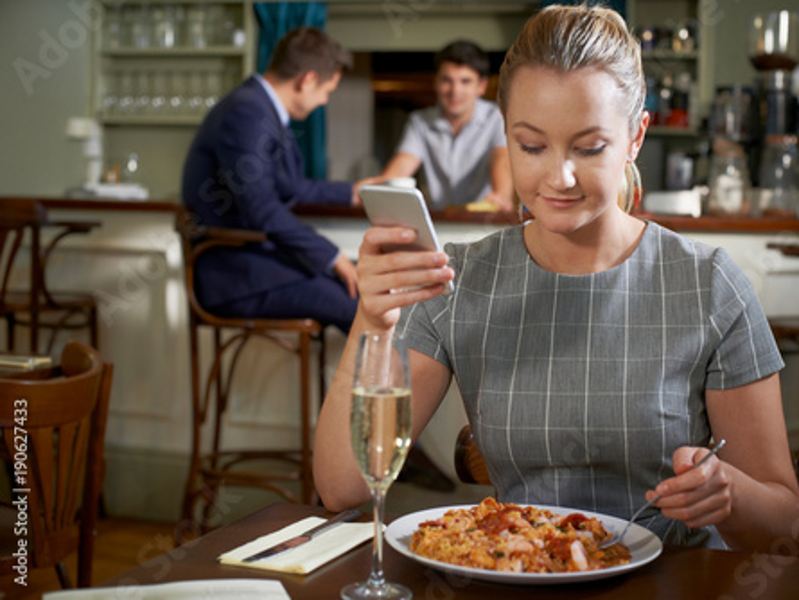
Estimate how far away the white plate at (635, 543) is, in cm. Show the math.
Opposite edges: (385, 541), (662, 541)
Real size ≈ 26.2 cm
Size in pixels = 662 - 385 = 277 px
Focal length ≈ 1000 px
Depth = focal length · real size / size in pixels = 1000 · 26.2 / 277 = 94.6 cm
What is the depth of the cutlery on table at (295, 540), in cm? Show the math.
Opposite edges: (247, 562), (362, 510)
Real size ≈ 12.8 cm
Size in pixels = √((362 - 247)² + (562 - 510)²) = 126 px
Depth = focal length · real size / size in pixels = 1000 · 12.8 / 126 = 101.6 cm
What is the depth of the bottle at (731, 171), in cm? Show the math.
Opposite edges: (732, 140), (725, 215)
Real size ≈ 26.2 cm
Size in pixels = √((732 - 725)² + (215 - 140)²) = 75 px
Depth = focal length · real size / size in pixels = 1000 · 26.2 / 75 = 349.3 cm
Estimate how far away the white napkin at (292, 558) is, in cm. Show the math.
Opposite edges: (218, 559), (372, 523)
Real size ≈ 15.5 cm
Size in pixels = √((372 - 218)² + (559 - 523)²) = 158 px
Depth = focal length · real size / size in pixels = 1000 · 15.5 / 158 = 98.1 cm
